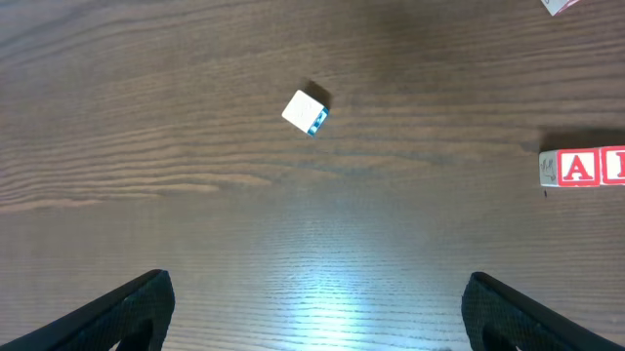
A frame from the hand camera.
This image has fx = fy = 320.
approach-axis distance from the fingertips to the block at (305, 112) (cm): 22.2
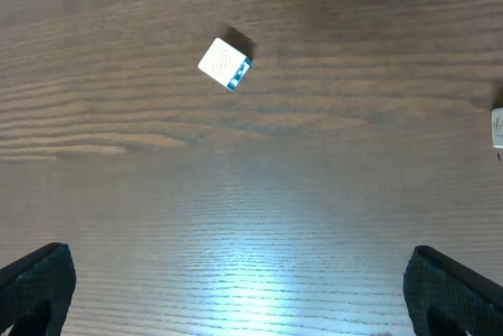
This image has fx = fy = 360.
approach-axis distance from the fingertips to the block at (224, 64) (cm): 22.1
